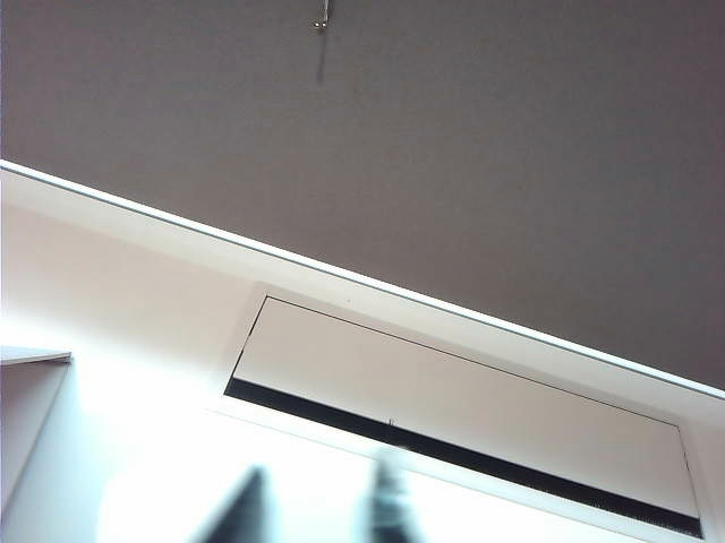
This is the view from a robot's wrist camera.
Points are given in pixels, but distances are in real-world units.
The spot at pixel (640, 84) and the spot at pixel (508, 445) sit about 26.1 centimetres from each other.
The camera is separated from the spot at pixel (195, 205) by 41.1 centimetres.
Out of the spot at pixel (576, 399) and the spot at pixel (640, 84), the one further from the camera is the spot at pixel (576, 399).
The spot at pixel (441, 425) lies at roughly 38.7 centimetres from the camera.
